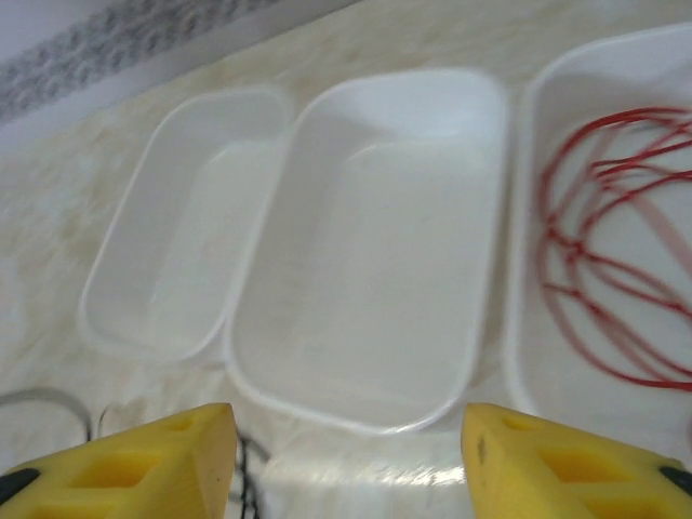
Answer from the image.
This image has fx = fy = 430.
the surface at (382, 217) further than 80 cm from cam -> No
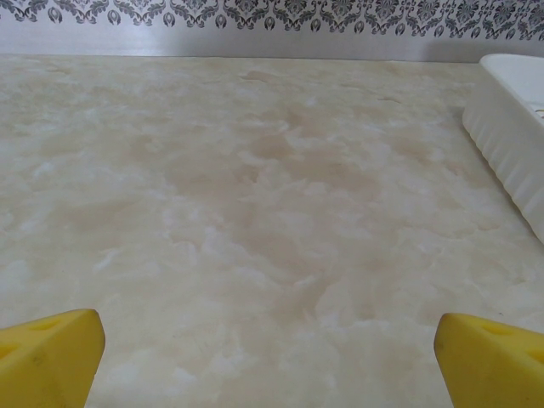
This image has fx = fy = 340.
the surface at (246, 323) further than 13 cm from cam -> Yes
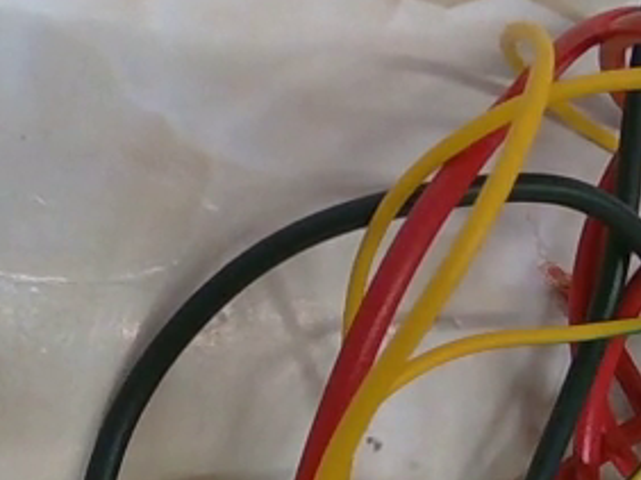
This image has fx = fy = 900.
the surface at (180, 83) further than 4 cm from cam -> Yes
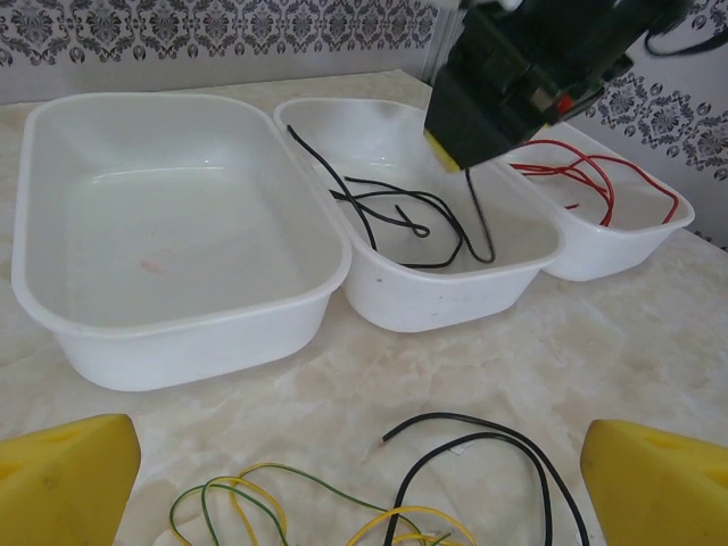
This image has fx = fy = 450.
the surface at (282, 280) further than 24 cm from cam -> Yes
